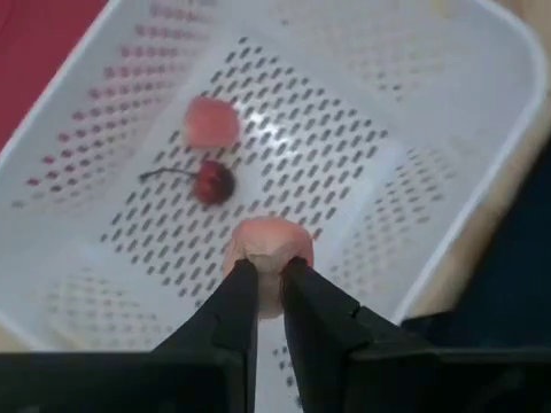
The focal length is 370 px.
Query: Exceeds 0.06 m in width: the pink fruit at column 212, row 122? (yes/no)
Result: No.
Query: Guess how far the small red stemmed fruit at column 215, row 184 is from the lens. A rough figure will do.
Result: Around 0.20 m.
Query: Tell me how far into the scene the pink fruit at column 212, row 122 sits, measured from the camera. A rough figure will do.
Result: Around 0.20 m.
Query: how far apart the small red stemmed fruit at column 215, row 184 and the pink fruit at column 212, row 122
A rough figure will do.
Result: Around 0.03 m.
